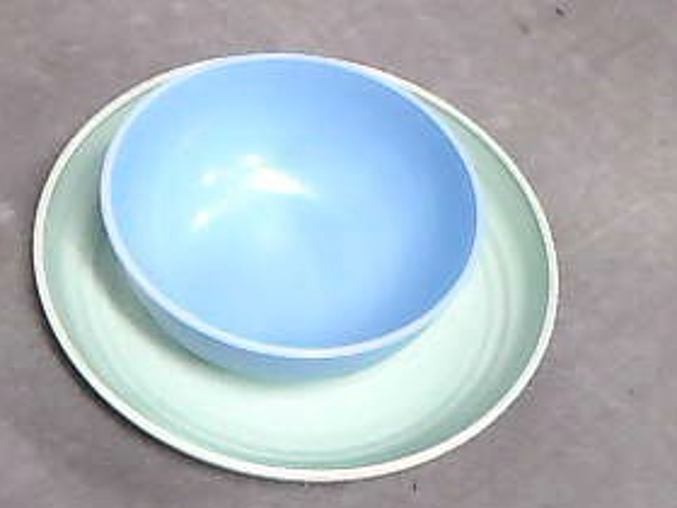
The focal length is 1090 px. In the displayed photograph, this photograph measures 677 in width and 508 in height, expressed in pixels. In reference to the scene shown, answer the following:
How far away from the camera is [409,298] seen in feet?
1.35

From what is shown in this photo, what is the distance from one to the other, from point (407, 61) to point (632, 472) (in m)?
0.22

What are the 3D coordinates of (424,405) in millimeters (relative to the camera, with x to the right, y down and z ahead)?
(32, 56, 402)

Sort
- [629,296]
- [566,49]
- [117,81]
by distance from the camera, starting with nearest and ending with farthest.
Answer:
[629,296] → [117,81] → [566,49]

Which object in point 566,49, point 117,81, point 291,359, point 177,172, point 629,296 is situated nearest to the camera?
point 291,359

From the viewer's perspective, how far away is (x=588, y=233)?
0.48m

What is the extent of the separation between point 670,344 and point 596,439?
0.193 feet

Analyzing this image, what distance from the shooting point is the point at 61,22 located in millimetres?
508

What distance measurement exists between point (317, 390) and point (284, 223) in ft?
0.25

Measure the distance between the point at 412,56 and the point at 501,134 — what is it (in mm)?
58

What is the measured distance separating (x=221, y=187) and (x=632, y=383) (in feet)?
0.60

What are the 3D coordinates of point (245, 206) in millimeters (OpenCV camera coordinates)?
(-38, -19, 447)

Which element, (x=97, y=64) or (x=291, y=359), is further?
(x=97, y=64)

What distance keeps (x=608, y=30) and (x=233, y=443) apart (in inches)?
11.79

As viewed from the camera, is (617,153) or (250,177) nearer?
(250,177)

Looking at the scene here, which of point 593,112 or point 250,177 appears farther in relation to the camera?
point 593,112

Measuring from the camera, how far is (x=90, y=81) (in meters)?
0.49

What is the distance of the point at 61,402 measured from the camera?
1.296ft

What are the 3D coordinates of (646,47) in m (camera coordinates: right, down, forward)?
(0.150, -0.100, 0.552)

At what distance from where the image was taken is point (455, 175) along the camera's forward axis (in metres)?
0.43

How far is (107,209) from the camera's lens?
0.39 metres

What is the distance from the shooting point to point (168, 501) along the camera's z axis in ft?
1.24

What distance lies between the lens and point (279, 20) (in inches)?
20.83
